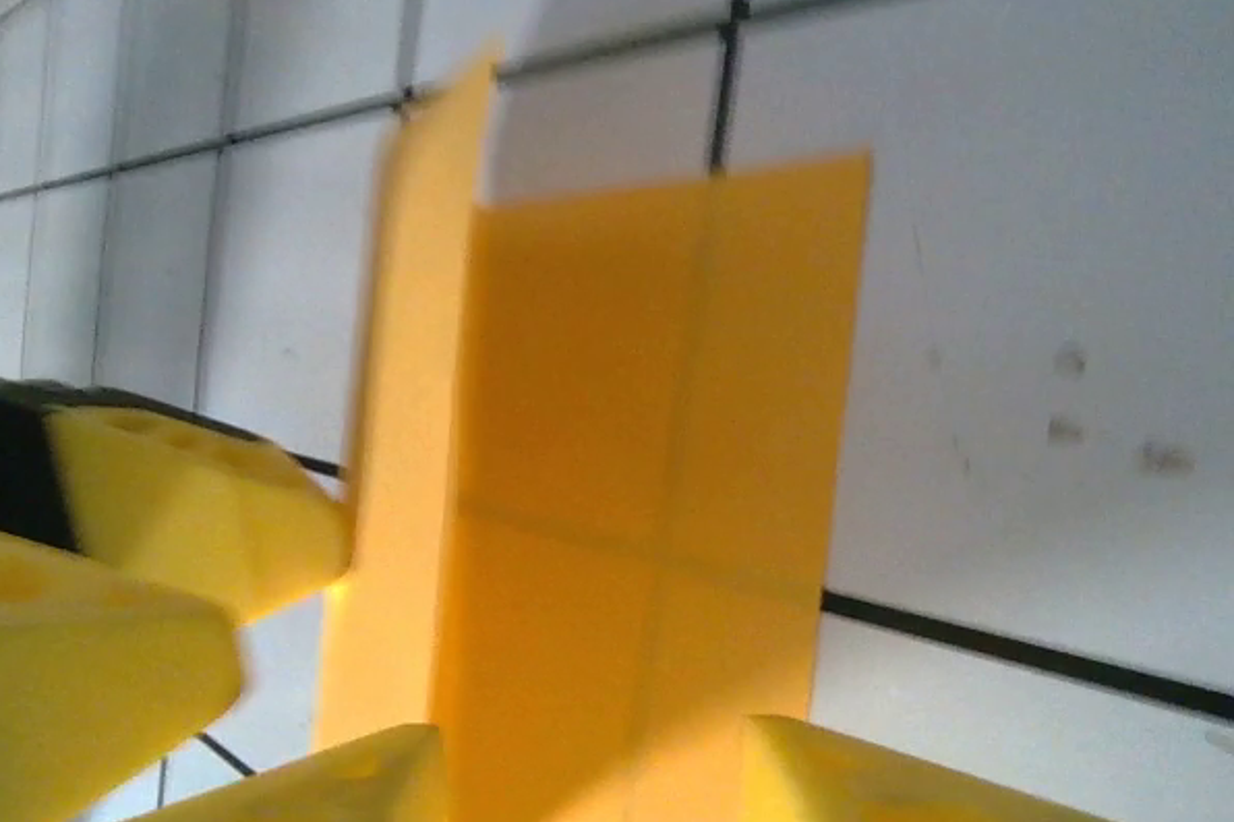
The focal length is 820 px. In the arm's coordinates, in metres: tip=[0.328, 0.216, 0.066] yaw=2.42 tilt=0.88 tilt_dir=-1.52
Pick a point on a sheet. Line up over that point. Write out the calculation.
Sheet: at (655, 413)
Going straight down, the gripper lands at: (809, 695)
Error right in the image ≈ -0.028 m
Error up in the image ≈ 0.051 m
Image right, in the arm's axes = (cos(yaw), sin(yaw)) = (cos(2.42), sin(2.42)) = (-0.751, 0.661)
Image up, in the arm's axes = (-sin(yaw), cos(yaw)) = (-0.661, -0.751)
Move = error right × image right + error up × image up = -0.028 × (-0.751, 0.661) + 0.051 × (-0.661, -0.751) = (-0.013, -0.057) m
New position = tip + move = (0.328, 0.216) + (-0.013, -0.057) = (0.315, 0.159) m
Distance to move = √((-0.013)² + (-0.057)²) = 0.058 m
Already lined up (within 0.02 m)? 0.058 ≥ 0.02, so no
